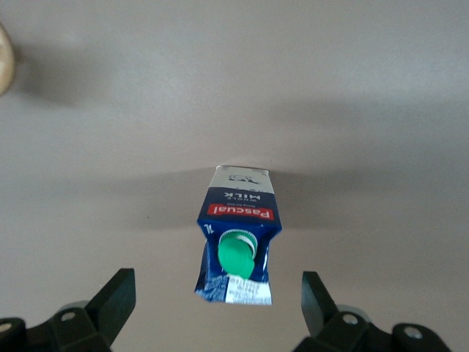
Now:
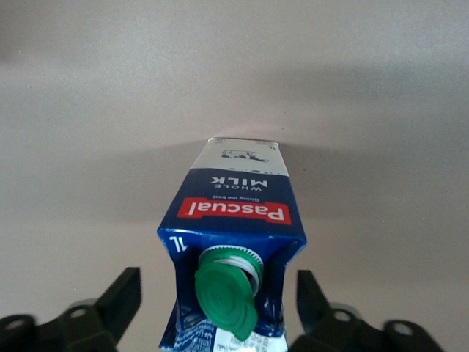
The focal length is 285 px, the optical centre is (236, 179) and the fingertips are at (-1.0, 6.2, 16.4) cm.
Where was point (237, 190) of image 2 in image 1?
[241, 200]
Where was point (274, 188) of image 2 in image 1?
[264, 200]
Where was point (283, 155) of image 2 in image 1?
[271, 179]
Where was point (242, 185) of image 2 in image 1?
[244, 198]
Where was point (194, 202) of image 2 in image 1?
[216, 206]
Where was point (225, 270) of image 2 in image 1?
[236, 242]
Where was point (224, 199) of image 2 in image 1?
[234, 205]
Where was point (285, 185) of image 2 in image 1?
[271, 199]
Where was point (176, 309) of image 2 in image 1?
[205, 266]
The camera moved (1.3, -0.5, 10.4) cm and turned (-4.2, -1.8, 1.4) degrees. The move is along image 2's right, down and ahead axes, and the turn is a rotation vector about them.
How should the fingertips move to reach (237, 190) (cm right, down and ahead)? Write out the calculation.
In image 1: (241, 200)
Lens distortion: small, but the point shifts too little to triangulate reliably
Depth by eye ≈ 17.0 cm
Right of the camera = (x - centre x) * depth / focal length = (237 - 236) * 17.0 / 285 = 0.1 cm
Down from the camera = (y - centre y) * depth / focal length = (190 - 179) * 17.0 / 285 = 0.7 cm
Offset = (right, down, depth) - fingertips = (0.1, 0.7, 17.0) - (-1.0, 6.2, 16.4) = (1.1, -5.5, 0.6) cm
Between the fingers? no
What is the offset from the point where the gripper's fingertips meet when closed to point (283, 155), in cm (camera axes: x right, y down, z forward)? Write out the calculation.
In image 1: (271, 179)
Lens distortion: small
With the camera's turn undone = (271, 179) rotated by (4.2, 1.8, -1.4) degrees = (280, 157)
Shift in x = 280 - 283 = -3 px, too small to triangulate
Depth by eye ≈ 30.9 cm
Right of the camera = (x - centre x) * depth / focal length = (283 - 236) * 30.9 / 285 = 5.1 cm
Down from the camera = (y - centre y) * depth / focal length = (155 - 179) * 30.9 / 285 = -2.6 cm
Offset = (right, down, depth) - fingertips = (5.1, -2.6, 30.9) - (-1.0, 6.2, 16.4) = (6.1, -8.8, 14.5) cm
Between the fingers? no
